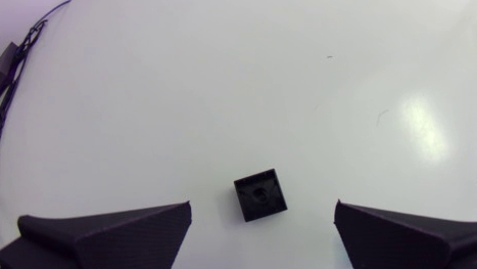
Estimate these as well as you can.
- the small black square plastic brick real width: 0.031 meters
